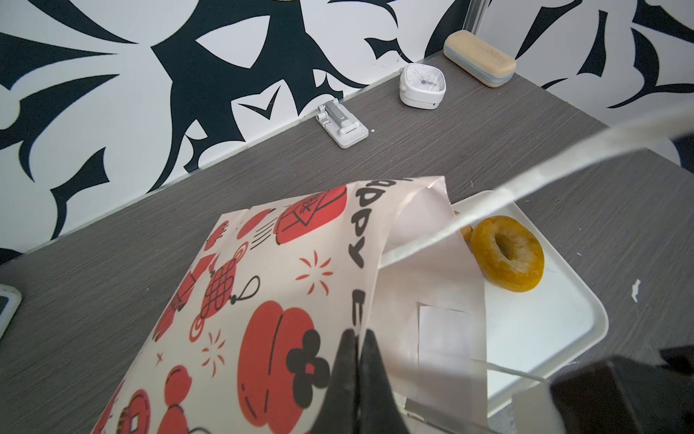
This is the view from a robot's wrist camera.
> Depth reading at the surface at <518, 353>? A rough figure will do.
The distance from the camera to the surface at <518, 353> comes out to 12 inches.
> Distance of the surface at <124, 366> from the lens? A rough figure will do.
The distance from the camera to the surface at <124, 366> is 11 inches.
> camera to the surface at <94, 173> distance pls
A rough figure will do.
The surface at <94, 173> is at a depth of 15 inches.
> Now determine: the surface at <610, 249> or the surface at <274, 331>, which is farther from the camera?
Between the surface at <610, 249> and the surface at <274, 331>, the greater distance from the camera belongs to the surface at <610, 249>.
